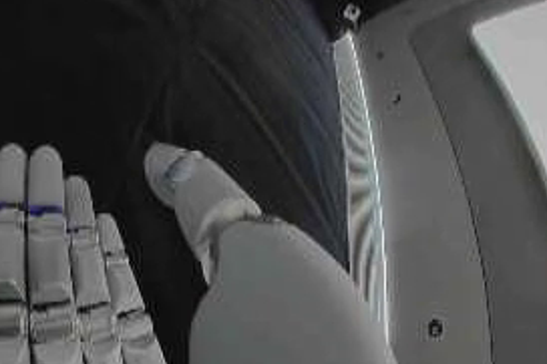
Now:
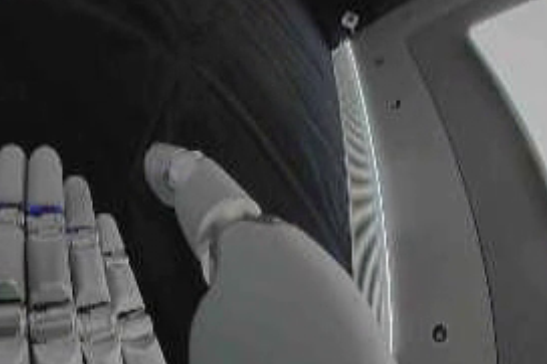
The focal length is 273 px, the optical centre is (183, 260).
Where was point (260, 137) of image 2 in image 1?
[260, 124]
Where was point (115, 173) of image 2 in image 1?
[111, 154]
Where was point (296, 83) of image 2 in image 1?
[297, 72]
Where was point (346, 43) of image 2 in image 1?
[348, 35]
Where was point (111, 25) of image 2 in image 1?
[110, 3]
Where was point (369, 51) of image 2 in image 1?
[370, 44]
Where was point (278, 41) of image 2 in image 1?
[279, 29]
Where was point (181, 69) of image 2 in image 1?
[181, 51]
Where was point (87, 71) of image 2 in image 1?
[84, 49]
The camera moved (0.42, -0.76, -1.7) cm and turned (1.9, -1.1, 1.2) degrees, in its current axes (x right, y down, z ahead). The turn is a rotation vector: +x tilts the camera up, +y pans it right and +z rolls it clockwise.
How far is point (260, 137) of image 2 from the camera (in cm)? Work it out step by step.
Same point in image 1: (260, 124)
Lens distortion: too large to triangulate
Depth ≈ 98.1 cm
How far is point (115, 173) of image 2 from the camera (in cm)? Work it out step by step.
Same point in image 1: (111, 154)
Lens distortion: too large to triangulate
Depth ≈ 58.5 cm
